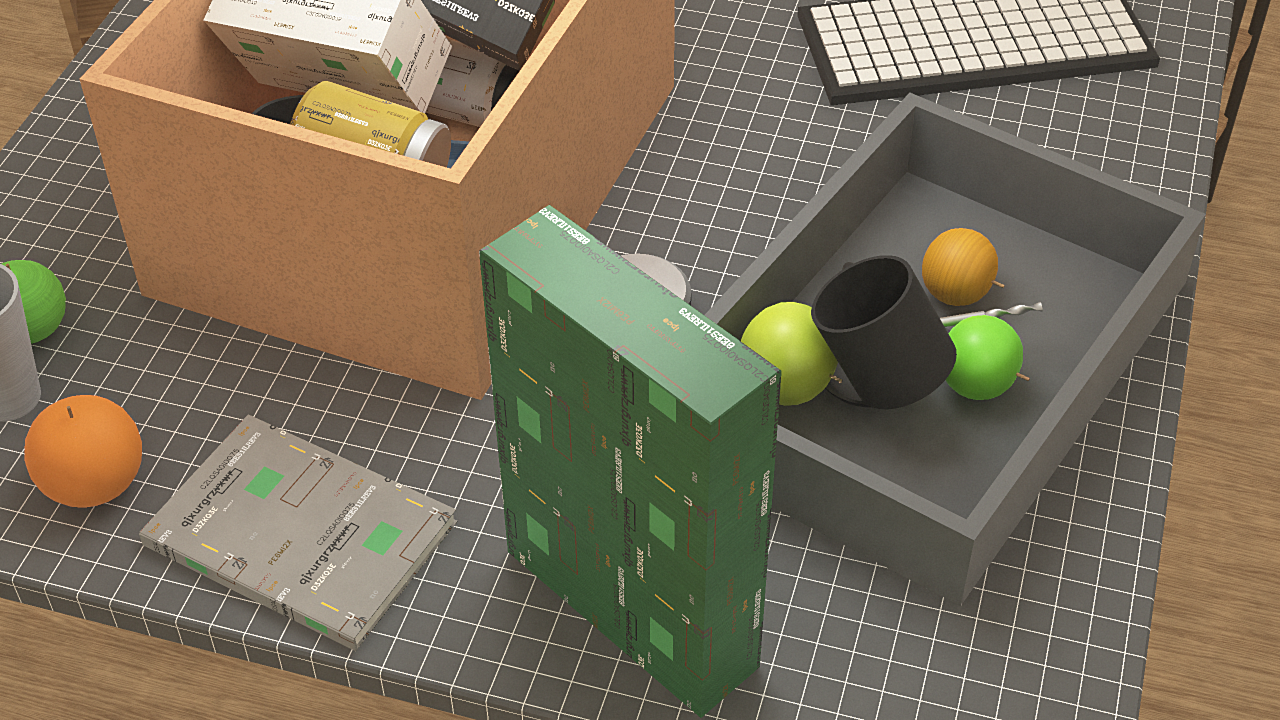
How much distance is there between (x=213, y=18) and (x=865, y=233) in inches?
21.44

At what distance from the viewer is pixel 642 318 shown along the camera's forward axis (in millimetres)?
1071

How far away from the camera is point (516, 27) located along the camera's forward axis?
149.3 cm

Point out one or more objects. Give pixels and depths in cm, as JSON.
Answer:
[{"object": "book", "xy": [300, 530], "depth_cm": 132.6}, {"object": "mug", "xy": [889, 343], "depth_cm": 130.5}]

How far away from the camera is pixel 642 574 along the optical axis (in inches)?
46.61

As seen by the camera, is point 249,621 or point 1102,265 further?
point 1102,265

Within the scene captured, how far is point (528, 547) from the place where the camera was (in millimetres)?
1297

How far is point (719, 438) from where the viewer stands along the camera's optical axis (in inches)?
40.72

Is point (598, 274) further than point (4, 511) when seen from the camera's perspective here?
No

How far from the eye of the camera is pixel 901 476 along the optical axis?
1.370 m

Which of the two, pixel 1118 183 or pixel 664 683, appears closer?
pixel 664 683

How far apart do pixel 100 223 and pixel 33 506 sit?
0.297 m

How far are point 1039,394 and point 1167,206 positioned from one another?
0.183m

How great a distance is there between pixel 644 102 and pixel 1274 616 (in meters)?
1.169

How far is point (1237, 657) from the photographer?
226.4cm

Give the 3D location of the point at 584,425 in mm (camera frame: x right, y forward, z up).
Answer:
(-33, 1131, -39)

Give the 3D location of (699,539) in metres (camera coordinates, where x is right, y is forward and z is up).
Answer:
(0.035, 1.100, -0.105)

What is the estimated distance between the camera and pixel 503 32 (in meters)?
1.492
